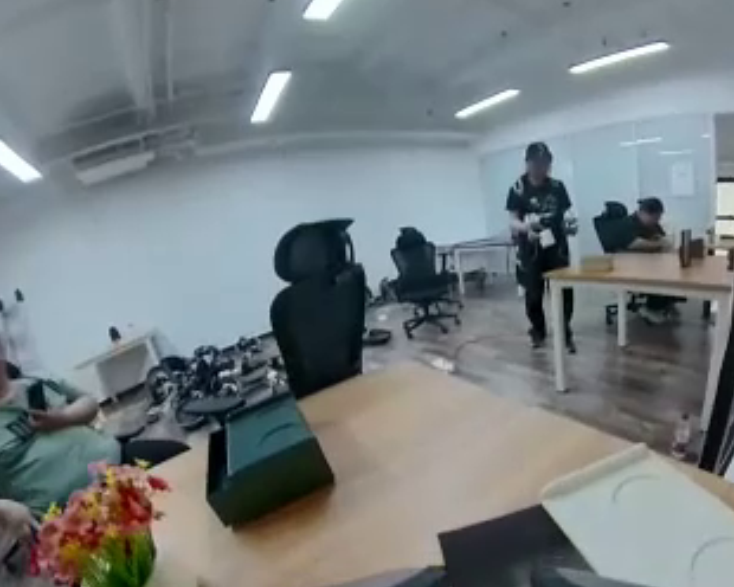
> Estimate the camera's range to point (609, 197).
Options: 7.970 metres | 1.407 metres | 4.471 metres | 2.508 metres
4.471 metres
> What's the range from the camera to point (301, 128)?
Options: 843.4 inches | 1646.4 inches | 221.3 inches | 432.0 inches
221.3 inches
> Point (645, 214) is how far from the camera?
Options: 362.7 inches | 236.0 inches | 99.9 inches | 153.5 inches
99.9 inches
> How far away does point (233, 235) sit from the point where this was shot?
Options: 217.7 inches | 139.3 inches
217.7 inches
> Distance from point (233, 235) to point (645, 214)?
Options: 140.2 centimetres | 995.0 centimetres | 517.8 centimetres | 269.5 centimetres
517.8 centimetres
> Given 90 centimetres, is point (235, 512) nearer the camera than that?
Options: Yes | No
Yes
